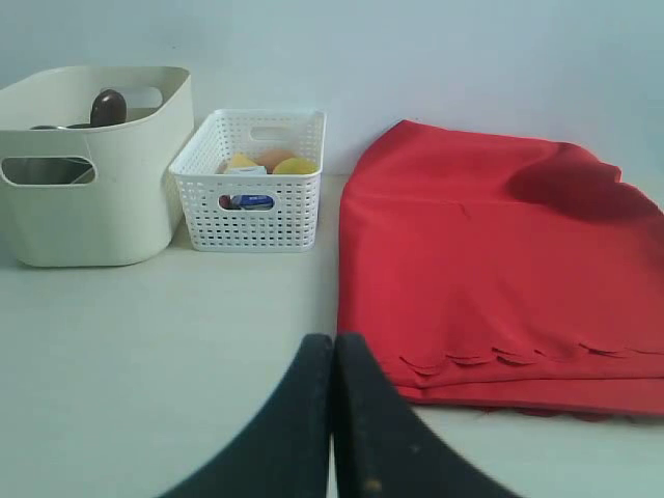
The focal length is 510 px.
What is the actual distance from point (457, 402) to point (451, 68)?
415mm

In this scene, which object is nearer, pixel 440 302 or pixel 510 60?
pixel 440 302

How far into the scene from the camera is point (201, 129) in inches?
23.19

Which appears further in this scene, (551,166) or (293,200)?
(551,166)

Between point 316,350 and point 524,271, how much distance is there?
0.411 metres

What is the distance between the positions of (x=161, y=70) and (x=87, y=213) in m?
0.244

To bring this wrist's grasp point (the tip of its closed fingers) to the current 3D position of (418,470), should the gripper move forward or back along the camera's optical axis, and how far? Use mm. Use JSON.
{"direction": "back", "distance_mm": 54}

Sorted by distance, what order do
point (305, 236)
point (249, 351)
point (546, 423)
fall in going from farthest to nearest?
1. point (305, 236)
2. point (249, 351)
3. point (546, 423)

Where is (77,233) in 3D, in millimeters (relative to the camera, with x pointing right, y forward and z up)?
(-231, 472, -5)

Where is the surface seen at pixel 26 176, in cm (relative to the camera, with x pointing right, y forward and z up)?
(-27.0, 46.0, 4.6)

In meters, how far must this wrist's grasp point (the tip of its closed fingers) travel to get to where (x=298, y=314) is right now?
0.319

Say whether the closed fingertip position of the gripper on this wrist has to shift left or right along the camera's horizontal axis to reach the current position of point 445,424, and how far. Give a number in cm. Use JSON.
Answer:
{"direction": "right", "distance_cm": 7.5}

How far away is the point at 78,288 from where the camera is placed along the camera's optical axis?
0.464 meters

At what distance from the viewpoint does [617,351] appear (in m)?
0.379

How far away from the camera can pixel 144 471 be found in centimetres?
30.5

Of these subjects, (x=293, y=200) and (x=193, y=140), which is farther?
(x=193, y=140)

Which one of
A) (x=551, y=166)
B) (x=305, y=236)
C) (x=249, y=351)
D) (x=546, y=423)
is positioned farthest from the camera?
(x=551, y=166)

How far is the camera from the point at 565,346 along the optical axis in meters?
0.382

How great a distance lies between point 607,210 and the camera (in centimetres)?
54.7

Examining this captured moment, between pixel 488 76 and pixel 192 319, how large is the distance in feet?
1.457

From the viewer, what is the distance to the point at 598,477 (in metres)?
0.308

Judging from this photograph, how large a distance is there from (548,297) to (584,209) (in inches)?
6.75

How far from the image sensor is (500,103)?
0.638m

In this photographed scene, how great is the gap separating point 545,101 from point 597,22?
99mm

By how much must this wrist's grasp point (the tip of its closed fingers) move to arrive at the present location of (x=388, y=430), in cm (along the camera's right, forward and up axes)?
(0.7, -4.3, 0.4)

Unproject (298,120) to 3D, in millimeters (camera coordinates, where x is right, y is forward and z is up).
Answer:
(-41, 656, 139)

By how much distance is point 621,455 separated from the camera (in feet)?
1.054
